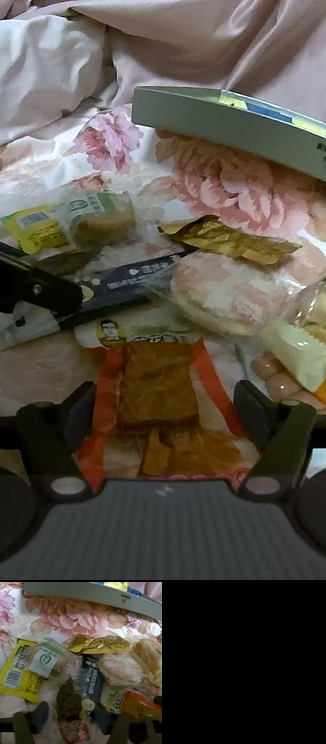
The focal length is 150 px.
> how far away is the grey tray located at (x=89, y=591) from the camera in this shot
From the lens, the grey tray located at (x=89, y=591) is about 228 millimetres away.
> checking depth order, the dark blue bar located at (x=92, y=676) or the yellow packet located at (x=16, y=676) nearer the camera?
In the depth comparison of the dark blue bar located at (x=92, y=676) and the yellow packet located at (x=16, y=676), the closer one is the yellow packet.
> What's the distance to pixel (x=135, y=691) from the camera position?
As far as I can tell, pixel (x=135, y=691) is 219 millimetres from the camera.
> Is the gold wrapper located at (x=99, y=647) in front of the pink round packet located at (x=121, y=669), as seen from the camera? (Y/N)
N
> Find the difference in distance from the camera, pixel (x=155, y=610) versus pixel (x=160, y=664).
With pixel (x=160, y=664) set to zero depth, pixel (x=155, y=610) sits at 81 millimetres.
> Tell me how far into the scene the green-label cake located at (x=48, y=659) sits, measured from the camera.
The green-label cake located at (x=48, y=659) lies at roughly 171 millimetres from the camera.
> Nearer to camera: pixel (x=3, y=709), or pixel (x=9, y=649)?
Of the two, pixel (x=3, y=709) and pixel (x=9, y=649), the one nearest the camera is pixel (x=3, y=709).
